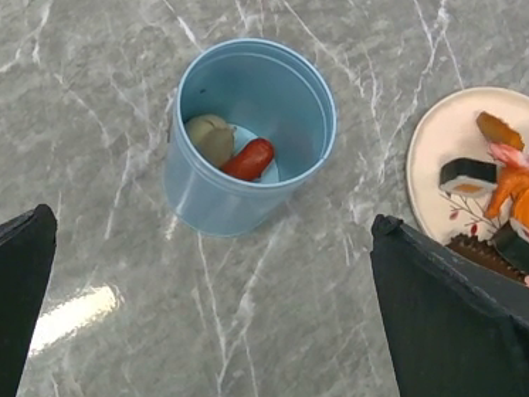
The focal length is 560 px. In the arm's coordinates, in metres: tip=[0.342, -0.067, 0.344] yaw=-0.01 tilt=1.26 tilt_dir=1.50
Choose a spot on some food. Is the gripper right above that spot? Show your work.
Food: at (464, 176)
Where the gripper would land: (160, 325)
Gap right in the picture ~ 0.262 m
Gap up in the picture ~ 0.131 m
Picture right, in the arm's axes = (cos(yaw), sin(yaw)) = (cos(-0.01), sin(-0.01)) = (1.000, -0.010)
Picture up, in the arm's axes = (-sin(yaw), cos(yaw)) = (0.010, 1.000)
Move = gap right * picture right + gap up * picture up = 0.262 * (1.000, -0.010) + 0.131 * (0.010, 1.000) = (0.263, 0.128) m
New position = tip + move = (0.342, -0.067) + (0.263, 0.128) = (0.605, 0.061) m
Distance to move = sqrt(0.263**2 + 0.128**2) = 0.292 m
Lined up (within 0.02 m)? 0.292 >= 0.02, so no
